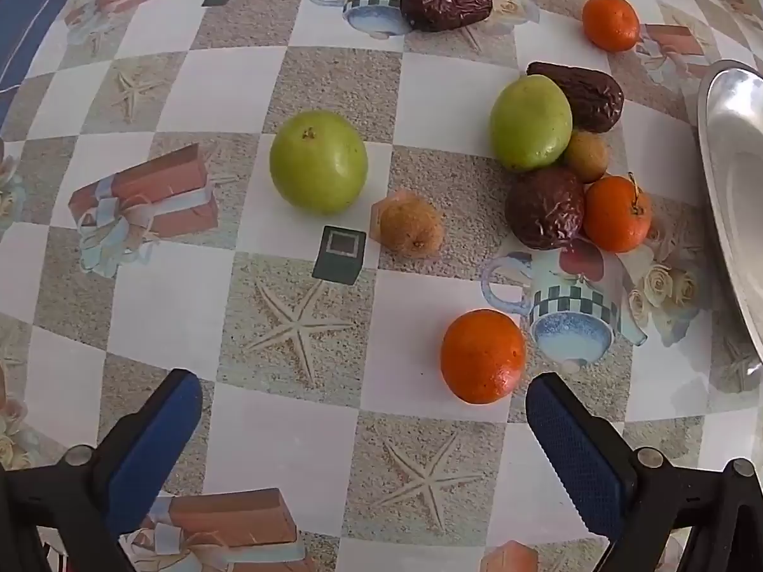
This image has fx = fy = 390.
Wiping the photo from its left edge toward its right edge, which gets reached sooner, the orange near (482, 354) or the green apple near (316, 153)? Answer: the green apple
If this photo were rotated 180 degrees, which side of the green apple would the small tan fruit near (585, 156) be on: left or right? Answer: left
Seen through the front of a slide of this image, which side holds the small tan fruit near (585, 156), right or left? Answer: right
